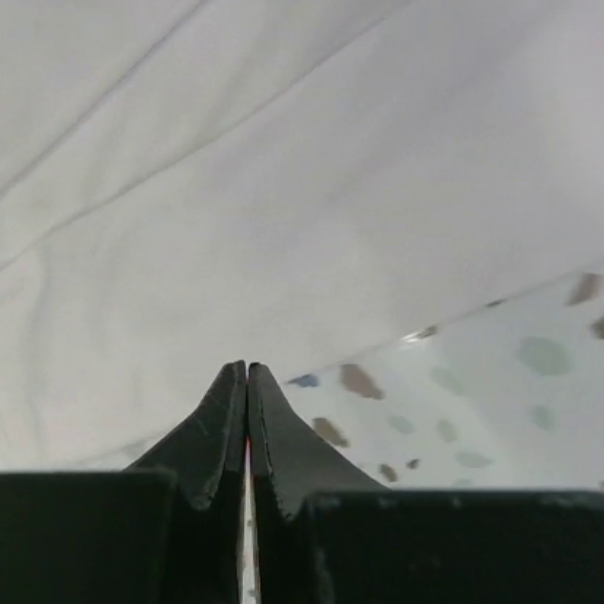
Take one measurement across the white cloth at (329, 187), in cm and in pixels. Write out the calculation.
True size ≈ 9.9 cm
Endpoints: (291, 89), (387, 339)
Size in pixels = √((387 - 291)² + (339 - 89)²) = 268 px
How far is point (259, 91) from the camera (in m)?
0.197
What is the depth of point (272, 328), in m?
0.237
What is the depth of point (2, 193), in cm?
24.8
